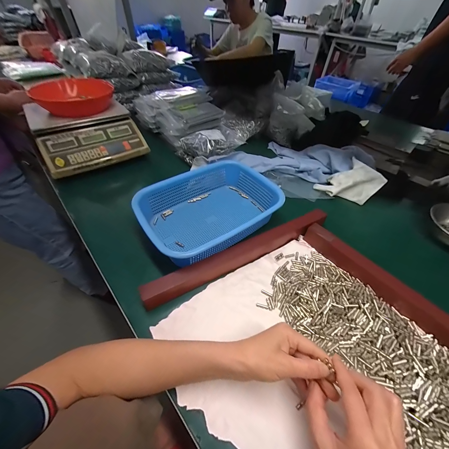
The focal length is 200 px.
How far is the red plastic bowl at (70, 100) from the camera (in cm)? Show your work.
Edges: (27, 93), (113, 93)
True size ≈ 27.7 cm
Size in the image = 113 - 27 = 86 px
Depth = focal length · true size / size in the image = 200 · 27.7 / 86 = 64.4 cm
